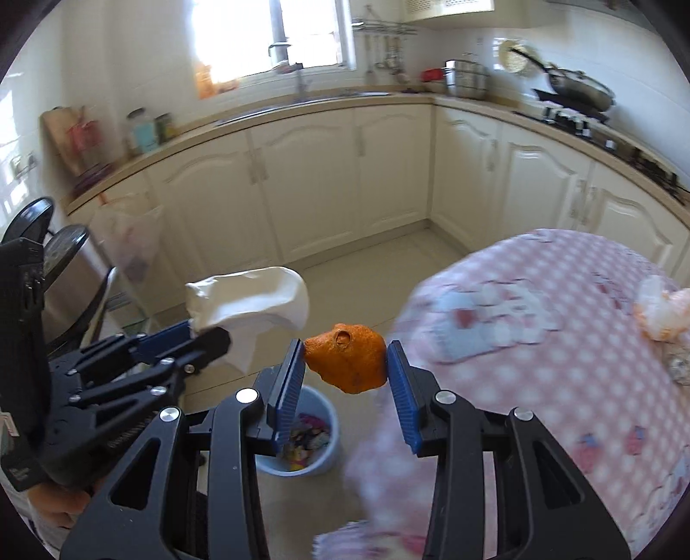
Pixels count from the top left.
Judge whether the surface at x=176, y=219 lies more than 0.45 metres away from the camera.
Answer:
yes
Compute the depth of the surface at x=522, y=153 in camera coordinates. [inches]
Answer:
28.6 inches
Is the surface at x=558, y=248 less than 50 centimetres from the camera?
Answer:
yes
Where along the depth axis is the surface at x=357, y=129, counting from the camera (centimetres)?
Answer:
99.3 centimetres
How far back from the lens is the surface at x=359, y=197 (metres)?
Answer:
1.213 metres
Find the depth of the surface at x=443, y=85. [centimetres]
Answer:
119.6 centimetres
